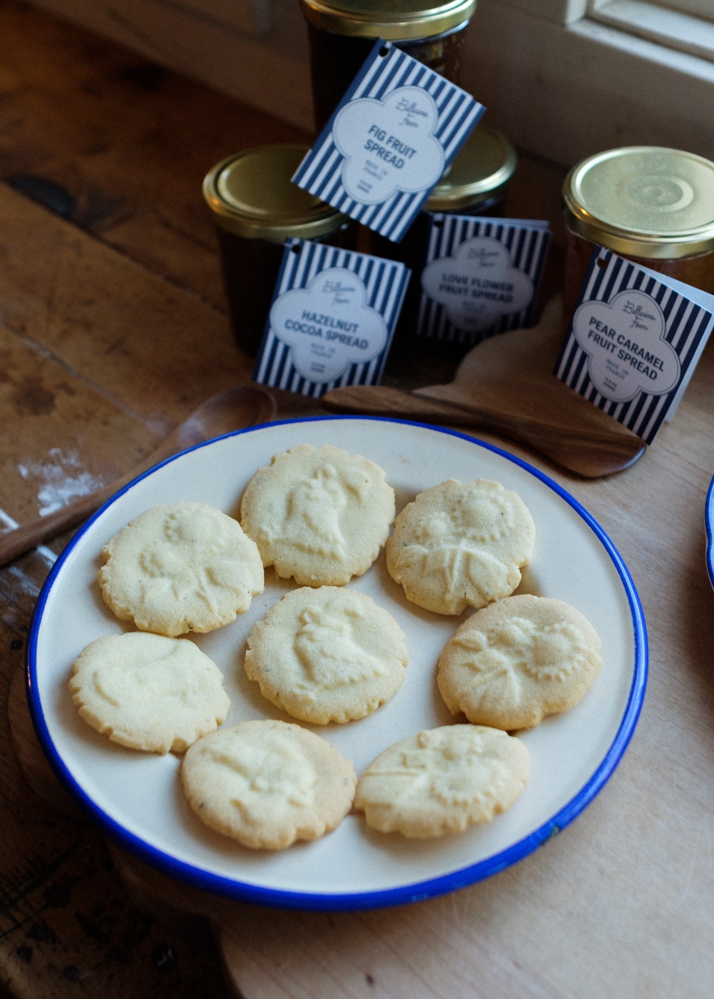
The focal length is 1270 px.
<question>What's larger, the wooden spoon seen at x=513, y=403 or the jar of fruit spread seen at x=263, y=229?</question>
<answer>the wooden spoon</answer>
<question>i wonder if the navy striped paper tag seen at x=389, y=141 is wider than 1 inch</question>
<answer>yes</answer>
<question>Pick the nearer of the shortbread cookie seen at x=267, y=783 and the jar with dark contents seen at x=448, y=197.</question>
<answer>the shortbread cookie</answer>
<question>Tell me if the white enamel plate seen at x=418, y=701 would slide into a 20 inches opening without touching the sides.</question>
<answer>yes</answer>
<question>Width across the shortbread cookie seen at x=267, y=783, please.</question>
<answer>2.5 inches</answer>
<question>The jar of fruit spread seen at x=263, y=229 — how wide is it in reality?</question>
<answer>2.8 inches</answer>
